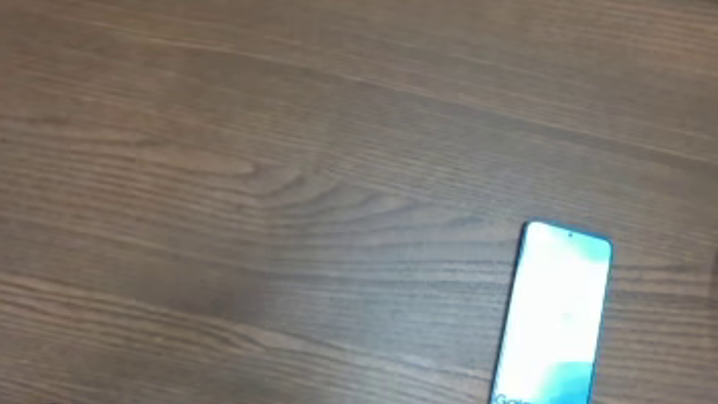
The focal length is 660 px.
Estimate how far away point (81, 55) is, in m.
0.517
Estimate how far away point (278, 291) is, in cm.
49.6
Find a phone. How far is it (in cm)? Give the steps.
Location: (541, 398)
Endpoints: (507, 319), (596, 336)
Span in the image = sqrt((596 - 507)**2 + (336 - 319)**2) = 91 px
Physical span ~ 7.3 cm
Distance = focal length * physical span / span in the image = 660 * 7.3 / 91 = 52.9 cm
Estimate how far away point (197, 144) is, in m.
0.514
